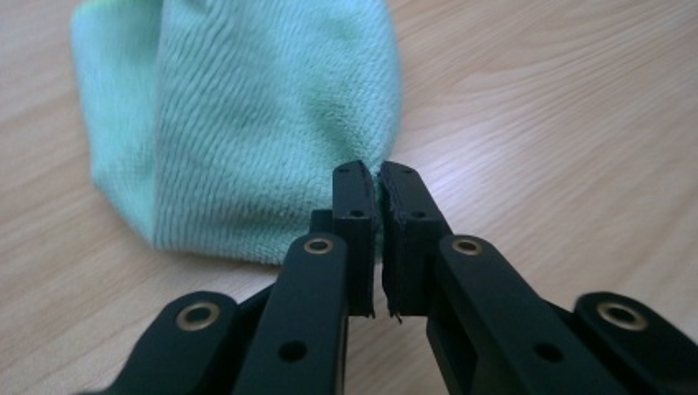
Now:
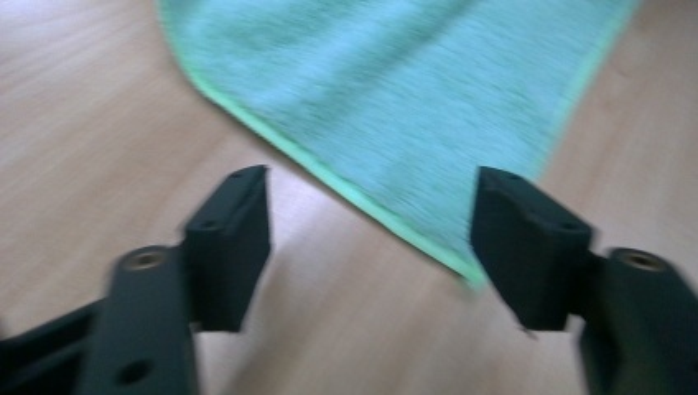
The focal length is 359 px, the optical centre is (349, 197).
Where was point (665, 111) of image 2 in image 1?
out of view
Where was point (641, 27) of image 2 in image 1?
out of view
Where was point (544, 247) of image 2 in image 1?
on the gripper
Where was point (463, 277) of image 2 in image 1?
out of view
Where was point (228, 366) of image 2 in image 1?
out of view
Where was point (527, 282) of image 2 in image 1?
on the gripper
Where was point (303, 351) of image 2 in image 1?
out of view
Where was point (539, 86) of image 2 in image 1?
out of view
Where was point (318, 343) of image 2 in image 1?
out of view
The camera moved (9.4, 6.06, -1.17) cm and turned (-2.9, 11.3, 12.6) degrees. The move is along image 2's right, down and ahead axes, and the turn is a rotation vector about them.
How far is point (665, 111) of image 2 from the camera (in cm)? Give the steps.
Match in image 1: out of view, so can't triangulate
Depth ≈ 18.4 cm
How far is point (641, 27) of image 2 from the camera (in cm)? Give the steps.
Match in image 1: out of view, so can't triangulate
Depth ≈ 20.8 cm
